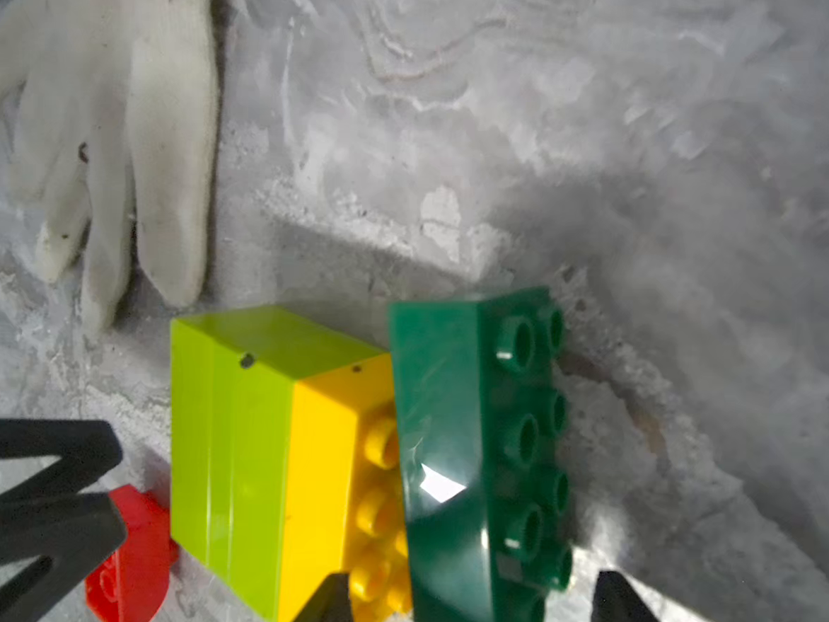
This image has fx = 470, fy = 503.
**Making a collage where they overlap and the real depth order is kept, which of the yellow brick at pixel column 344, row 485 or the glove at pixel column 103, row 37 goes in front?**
the yellow brick

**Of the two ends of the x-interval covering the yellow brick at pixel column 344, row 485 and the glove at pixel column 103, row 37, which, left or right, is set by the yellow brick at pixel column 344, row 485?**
right

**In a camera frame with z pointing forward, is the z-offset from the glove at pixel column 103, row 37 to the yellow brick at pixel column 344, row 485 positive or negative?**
negative

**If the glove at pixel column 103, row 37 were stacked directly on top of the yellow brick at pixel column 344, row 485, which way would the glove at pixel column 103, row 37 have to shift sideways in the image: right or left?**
right

